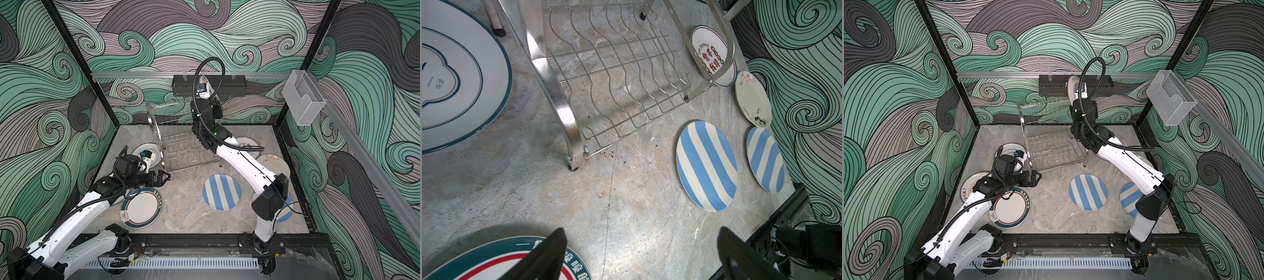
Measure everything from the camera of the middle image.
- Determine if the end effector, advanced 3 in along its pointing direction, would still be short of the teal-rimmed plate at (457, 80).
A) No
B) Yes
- B
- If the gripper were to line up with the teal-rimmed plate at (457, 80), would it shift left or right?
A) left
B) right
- A
